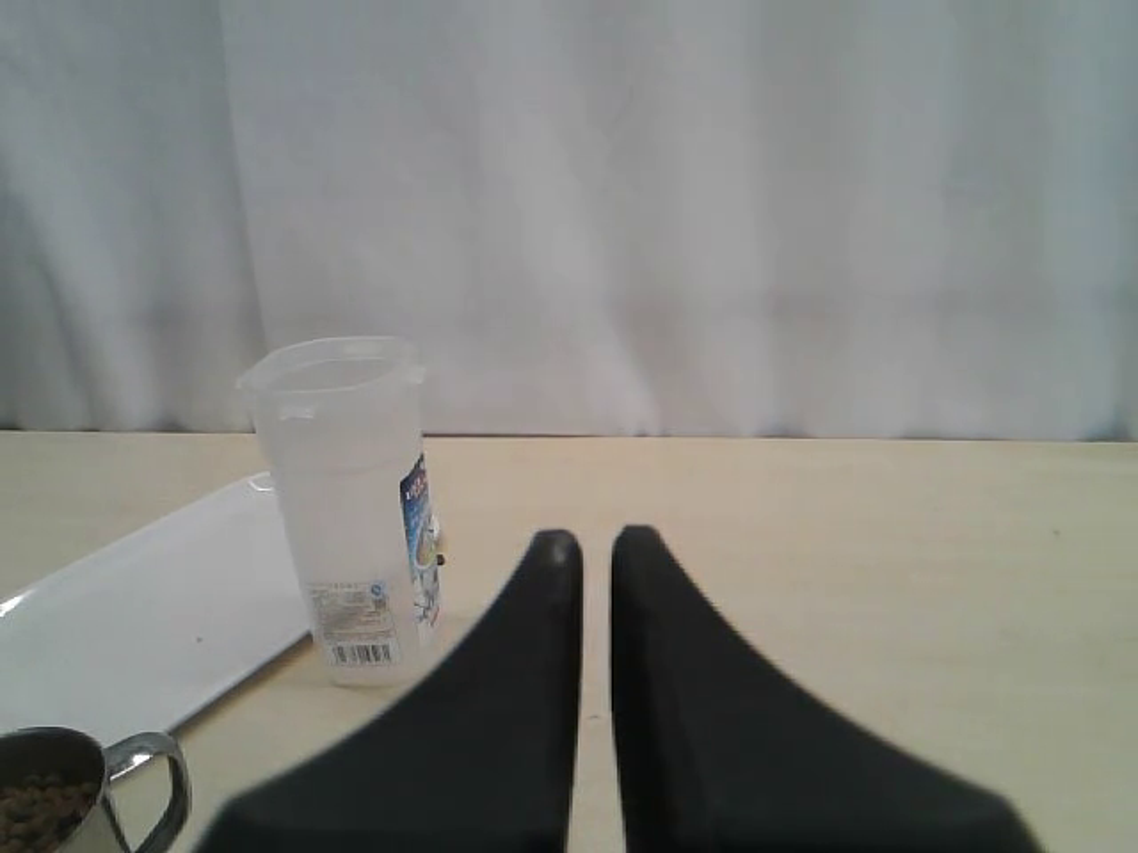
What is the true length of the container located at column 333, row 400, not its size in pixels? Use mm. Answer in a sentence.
Judging from the image, the container located at column 333, row 400 is about 176 mm long.
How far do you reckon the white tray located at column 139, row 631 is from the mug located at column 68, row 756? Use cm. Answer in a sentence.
The straight-line distance between the white tray located at column 139, row 631 and the mug located at column 68, row 756 is 19.5 cm.
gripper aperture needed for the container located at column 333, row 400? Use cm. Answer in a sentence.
The container located at column 333, row 400 is roughly 6.8 cm across.
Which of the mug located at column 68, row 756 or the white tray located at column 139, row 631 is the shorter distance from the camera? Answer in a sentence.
Between the white tray located at column 139, row 631 and the mug located at column 68, row 756, the nearer to the camera turns out to be the mug.
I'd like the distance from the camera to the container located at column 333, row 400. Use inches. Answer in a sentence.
In this image, the depth of the container located at column 333, row 400 is roughly 14.9 in.
